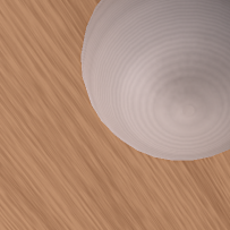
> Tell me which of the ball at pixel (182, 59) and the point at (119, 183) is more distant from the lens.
point at (119, 183)
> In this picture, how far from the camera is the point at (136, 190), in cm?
20.9
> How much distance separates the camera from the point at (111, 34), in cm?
13.3
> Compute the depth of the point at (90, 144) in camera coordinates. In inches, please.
7.9
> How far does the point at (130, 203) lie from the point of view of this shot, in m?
0.212
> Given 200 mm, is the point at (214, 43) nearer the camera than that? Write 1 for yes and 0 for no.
1
